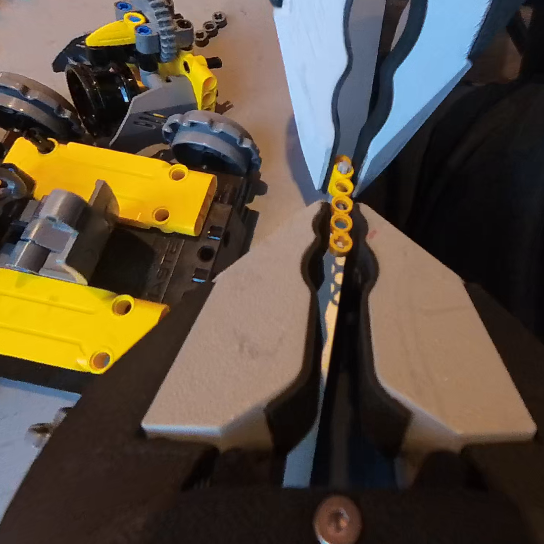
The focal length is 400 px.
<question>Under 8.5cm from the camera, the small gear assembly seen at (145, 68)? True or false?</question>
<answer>False.</answer>
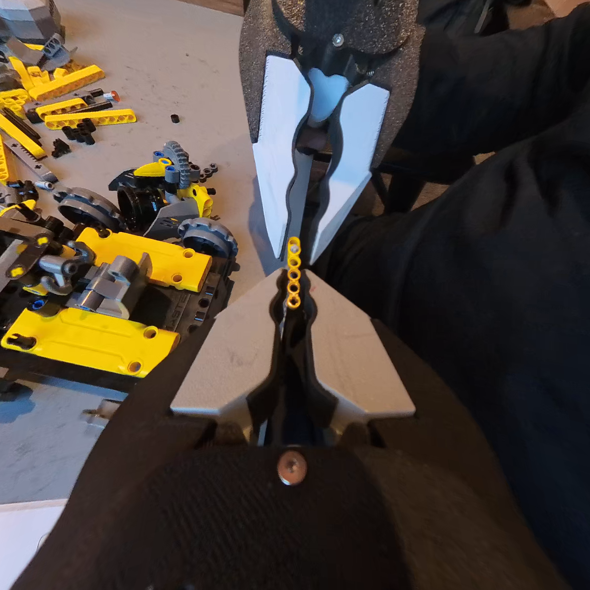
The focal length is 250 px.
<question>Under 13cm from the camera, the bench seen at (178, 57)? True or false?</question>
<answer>False.</answer>
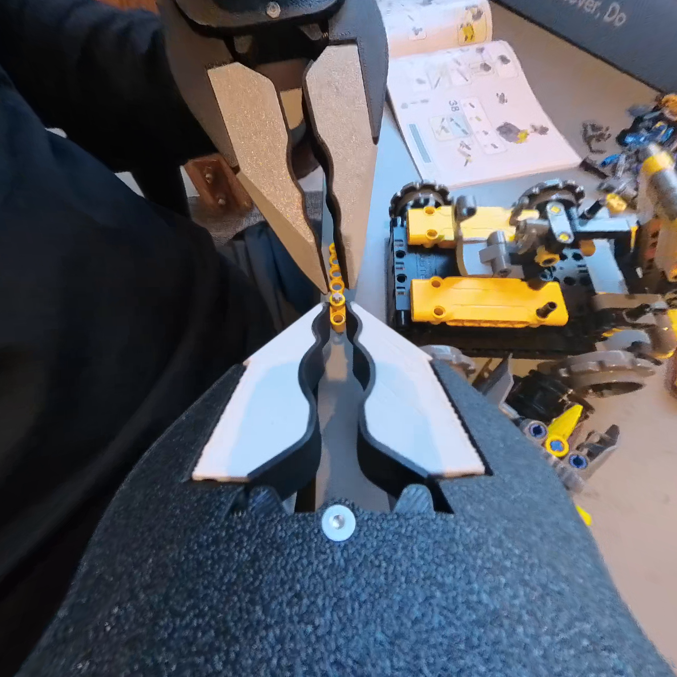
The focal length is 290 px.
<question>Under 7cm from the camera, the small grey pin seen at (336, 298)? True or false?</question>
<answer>False.</answer>
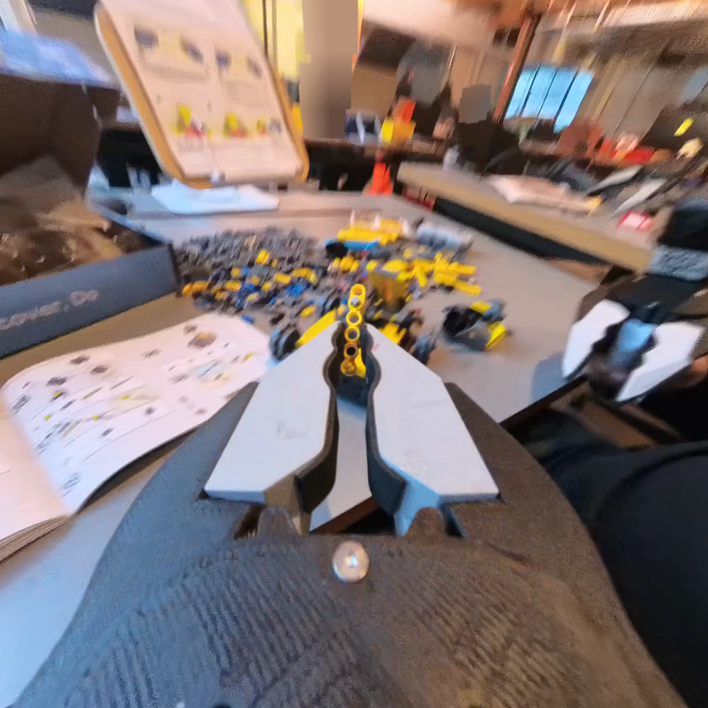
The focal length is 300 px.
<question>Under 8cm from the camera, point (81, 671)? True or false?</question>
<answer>True.</answer>
